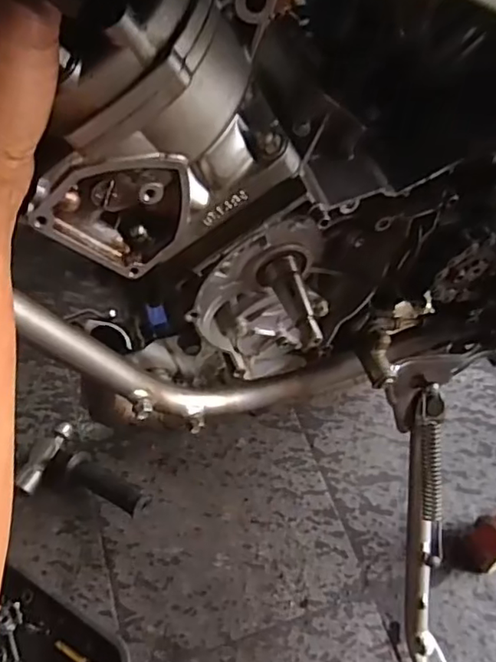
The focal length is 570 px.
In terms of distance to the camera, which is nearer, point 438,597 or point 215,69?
point 215,69

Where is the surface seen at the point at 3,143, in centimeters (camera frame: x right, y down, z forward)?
(-9.5, -7.2, 22.2)

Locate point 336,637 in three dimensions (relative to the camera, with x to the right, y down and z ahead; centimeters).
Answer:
(10.1, 35.4, 63.3)

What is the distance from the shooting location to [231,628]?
63.9 centimetres

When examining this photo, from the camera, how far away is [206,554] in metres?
0.687

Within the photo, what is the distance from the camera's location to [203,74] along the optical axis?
273 millimetres

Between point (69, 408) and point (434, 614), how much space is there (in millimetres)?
543

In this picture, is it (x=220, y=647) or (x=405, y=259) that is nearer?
(x=405, y=259)

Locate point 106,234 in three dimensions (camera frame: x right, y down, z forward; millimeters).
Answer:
(-82, -55, 329)

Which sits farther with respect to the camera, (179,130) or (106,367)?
(106,367)

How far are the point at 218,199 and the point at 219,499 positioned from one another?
500 mm

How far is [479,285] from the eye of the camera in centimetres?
42.4

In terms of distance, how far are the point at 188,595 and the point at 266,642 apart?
105mm

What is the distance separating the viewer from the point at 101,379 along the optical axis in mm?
377

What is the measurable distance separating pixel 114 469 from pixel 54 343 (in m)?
0.459

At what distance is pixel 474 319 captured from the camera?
1.503ft

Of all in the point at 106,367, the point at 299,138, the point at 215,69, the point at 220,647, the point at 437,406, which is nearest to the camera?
the point at 215,69

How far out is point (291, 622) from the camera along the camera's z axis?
64.4cm

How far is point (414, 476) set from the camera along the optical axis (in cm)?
51.7

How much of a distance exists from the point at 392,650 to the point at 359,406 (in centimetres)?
31.1

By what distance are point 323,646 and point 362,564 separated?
0.105 meters

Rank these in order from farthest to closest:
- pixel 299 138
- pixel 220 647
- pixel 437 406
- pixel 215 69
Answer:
pixel 220 647
pixel 437 406
pixel 299 138
pixel 215 69

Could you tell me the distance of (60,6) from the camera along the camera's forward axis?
8.59 inches
